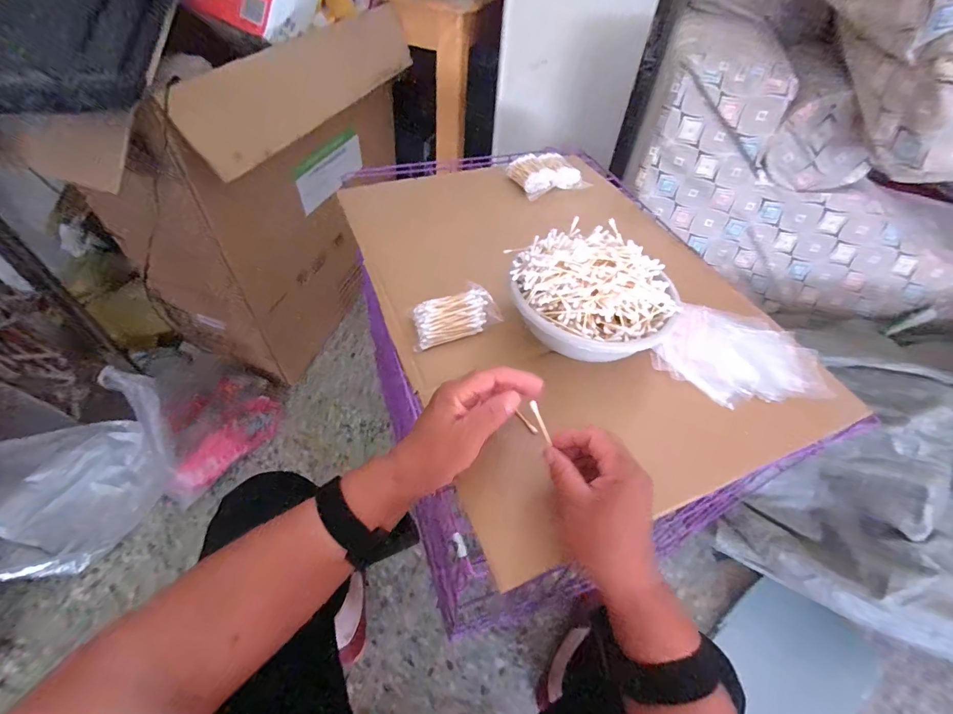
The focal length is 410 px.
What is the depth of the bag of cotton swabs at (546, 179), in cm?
73.6
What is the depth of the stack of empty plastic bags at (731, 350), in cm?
48.9
